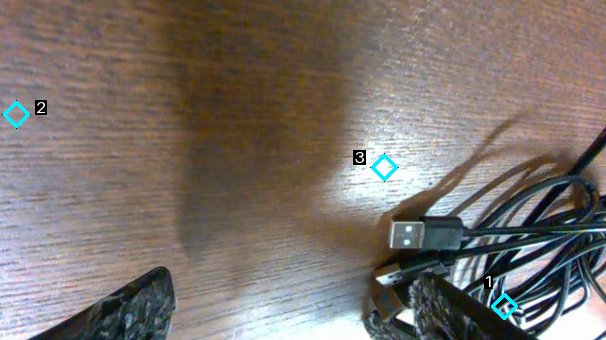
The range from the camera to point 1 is 0.19m.
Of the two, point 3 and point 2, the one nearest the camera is point 2.
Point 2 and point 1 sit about 0.23m from each other.
